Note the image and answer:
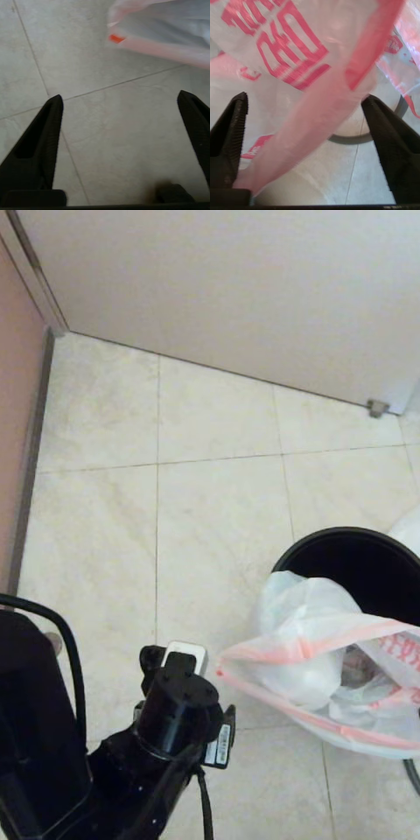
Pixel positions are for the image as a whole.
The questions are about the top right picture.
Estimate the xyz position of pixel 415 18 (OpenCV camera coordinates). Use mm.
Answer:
(121, -105, 244)

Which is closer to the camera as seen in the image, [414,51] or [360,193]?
[414,51]

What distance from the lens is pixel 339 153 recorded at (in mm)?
514

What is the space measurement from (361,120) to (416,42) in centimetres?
27.1

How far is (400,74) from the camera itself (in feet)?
1.078

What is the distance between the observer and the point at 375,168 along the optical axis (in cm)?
53.5

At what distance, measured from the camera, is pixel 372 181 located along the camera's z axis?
0.546 m

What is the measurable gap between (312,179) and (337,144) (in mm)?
128

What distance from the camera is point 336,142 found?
1.645 feet

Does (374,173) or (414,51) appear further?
(374,173)

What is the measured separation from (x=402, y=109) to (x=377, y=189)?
0.239 m

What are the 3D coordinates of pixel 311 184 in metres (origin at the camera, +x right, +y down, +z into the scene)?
(-0.011, 0.227, 0.535)

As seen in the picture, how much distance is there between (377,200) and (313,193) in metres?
0.186

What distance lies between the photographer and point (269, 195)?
1.748 feet

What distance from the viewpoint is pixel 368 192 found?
0.554 metres

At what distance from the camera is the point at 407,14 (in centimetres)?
24.4
